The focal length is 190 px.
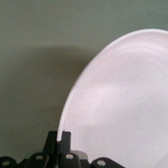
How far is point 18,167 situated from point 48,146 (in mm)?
26

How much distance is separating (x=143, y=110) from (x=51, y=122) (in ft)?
0.52

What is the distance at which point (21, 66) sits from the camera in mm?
274

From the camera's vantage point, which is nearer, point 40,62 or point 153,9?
point 40,62

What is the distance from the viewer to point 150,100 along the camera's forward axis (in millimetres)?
197

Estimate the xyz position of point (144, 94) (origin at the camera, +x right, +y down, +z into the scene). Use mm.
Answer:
(59, 10, 193)

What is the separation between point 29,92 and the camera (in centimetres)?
28.5

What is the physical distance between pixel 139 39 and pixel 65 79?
0.15 m

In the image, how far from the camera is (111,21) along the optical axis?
0.984 feet

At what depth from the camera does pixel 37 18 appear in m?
0.27

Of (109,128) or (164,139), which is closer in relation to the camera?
(109,128)

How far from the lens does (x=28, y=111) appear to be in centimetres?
29.0

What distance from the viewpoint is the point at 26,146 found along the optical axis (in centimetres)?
29.9

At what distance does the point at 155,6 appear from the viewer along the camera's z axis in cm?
31.6

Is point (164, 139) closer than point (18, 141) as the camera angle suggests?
Yes

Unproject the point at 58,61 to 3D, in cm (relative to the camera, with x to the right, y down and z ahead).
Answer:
(-3.8, -3.5, 28.8)

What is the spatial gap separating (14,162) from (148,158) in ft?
0.48
